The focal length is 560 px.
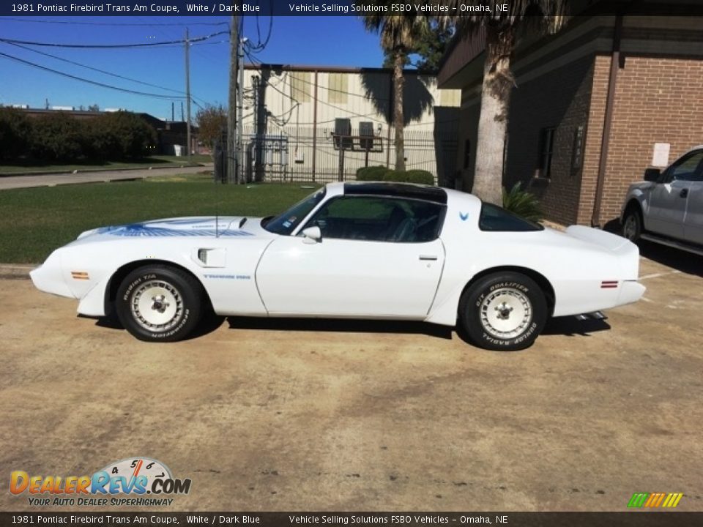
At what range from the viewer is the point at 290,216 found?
4.78m

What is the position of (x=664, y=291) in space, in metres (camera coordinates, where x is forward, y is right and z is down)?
(6.80, 3.77, 0.34)

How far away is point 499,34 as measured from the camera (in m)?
8.87

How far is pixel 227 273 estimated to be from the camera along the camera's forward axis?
4406 mm

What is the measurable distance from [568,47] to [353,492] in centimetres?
1164

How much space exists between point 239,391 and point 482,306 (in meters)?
2.01

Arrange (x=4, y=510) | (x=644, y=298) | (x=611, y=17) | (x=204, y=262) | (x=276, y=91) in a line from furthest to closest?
(x=276, y=91), (x=611, y=17), (x=644, y=298), (x=204, y=262), (x=4, y=510)

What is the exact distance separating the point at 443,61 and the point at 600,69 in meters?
11.8

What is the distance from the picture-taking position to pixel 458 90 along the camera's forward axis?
30.0 m

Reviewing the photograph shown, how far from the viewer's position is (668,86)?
413 inches

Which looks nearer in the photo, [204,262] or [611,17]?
[204,262]

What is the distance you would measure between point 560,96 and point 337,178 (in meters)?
18.2

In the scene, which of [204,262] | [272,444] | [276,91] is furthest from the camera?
[276,91]

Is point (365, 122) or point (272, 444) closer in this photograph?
point (272, 444)

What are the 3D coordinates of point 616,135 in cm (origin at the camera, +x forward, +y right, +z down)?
(1066, 500, -241)

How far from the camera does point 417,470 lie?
9.52 feet

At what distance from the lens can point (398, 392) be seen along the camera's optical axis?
3.81 metres

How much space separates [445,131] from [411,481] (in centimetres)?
2868

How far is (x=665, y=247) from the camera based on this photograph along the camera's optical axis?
31.6 feet

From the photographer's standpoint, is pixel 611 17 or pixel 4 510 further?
pixel 611 17

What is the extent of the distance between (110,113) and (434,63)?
2978 centimetres

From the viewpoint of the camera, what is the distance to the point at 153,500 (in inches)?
104

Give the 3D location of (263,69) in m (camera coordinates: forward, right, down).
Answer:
(28.91, -4.48, -9.96)
